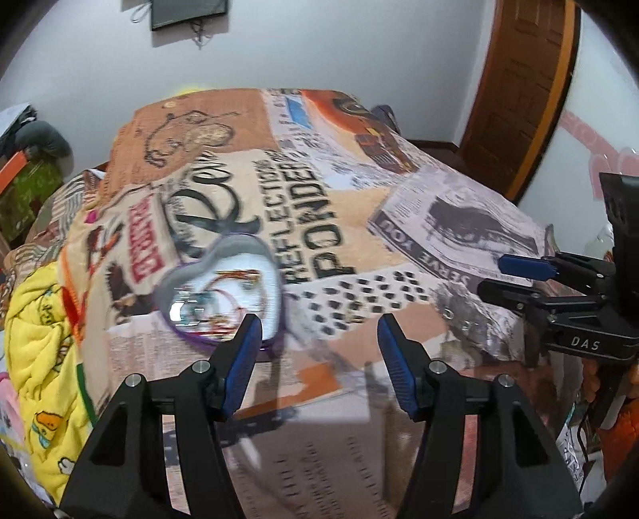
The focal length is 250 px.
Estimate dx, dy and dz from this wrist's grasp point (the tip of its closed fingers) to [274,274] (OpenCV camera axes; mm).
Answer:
(-34, -22, 51)

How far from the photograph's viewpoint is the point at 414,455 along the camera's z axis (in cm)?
12.0

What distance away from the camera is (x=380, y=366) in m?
0.174

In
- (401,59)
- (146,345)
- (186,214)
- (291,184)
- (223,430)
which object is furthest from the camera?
(401,59)

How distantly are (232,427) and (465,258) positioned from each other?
290mm

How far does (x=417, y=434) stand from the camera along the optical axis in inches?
5.22

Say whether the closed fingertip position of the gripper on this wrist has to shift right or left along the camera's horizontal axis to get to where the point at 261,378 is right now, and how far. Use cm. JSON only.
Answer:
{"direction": "left", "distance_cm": 4.1}

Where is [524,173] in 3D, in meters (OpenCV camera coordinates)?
(0.976, -0.403, 0.821)

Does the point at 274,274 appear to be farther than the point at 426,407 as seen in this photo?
Yes

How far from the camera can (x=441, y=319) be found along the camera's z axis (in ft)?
0.693

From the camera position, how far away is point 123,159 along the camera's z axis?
37.5 centimetres

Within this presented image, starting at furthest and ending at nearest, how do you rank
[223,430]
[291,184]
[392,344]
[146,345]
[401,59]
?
1. [401,59]
2. [291,184]
3. [146,345]
4. [223,430]
5. [392,344]

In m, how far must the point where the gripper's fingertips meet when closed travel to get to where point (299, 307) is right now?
0.072

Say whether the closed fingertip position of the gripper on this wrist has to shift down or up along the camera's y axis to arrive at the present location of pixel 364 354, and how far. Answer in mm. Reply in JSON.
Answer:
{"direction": "down", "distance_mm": 41}

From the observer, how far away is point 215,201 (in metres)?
0.250

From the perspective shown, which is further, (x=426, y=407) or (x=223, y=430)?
(x=223, y=430)

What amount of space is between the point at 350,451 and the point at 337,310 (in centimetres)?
11.7

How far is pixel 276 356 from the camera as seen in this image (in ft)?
0.548

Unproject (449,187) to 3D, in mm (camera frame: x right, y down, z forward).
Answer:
(208, -114, 348)

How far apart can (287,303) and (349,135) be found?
504 mm

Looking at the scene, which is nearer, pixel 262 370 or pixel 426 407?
pixel 426 407

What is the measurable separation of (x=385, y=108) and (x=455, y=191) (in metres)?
1.374

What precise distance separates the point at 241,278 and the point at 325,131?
0.501 meters

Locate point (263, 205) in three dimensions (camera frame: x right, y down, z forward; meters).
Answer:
(-0.062, -0.057, 0.258)

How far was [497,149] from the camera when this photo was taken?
1.428 metres

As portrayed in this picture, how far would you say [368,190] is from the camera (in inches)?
11.69

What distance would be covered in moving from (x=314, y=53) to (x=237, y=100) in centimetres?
87.5
